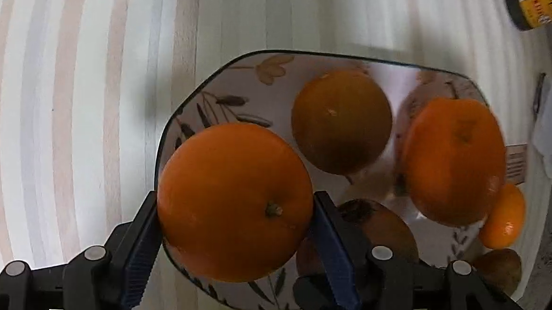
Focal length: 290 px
The distance from the camera to the fruit plate at column 256, row 87 is 15.9 cm.
The width across the big orange at column 235, row 190 works out to 5.9 cm.
Seen from the camera, the big orange at column 235, row 190 lies at a depth of 10.0 cm.
